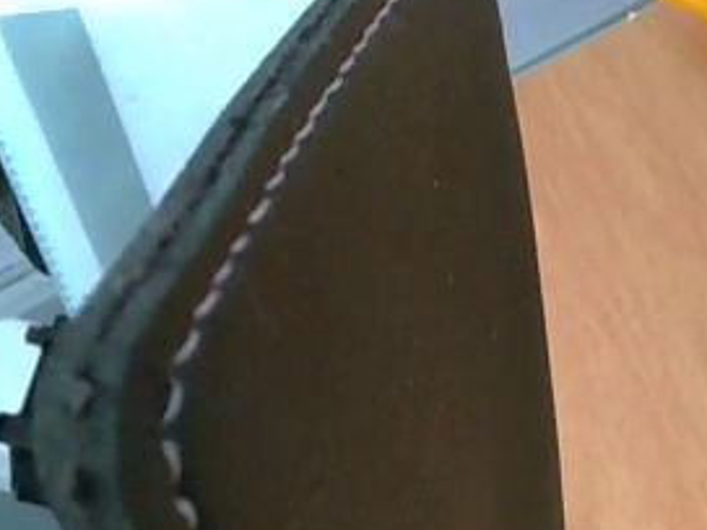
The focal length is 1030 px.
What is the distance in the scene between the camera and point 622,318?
502 millimetres

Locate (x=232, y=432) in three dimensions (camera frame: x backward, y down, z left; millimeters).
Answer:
(-63, 11, 8)

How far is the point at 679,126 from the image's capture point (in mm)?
561

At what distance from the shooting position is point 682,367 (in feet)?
1.539

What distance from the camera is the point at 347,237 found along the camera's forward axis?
0.265 ft

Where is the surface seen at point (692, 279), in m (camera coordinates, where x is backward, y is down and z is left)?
(-0.496, 0.007, -0.165)

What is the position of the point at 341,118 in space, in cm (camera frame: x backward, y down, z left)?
(-8.1, -1.1, 0.1)

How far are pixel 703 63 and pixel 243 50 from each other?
1.683 feet

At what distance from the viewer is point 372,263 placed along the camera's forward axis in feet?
0.280

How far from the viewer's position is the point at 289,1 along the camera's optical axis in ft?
0.387

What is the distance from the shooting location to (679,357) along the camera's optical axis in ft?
1.552

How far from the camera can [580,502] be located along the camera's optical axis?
0.451 meters

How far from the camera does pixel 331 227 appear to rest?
0.078m
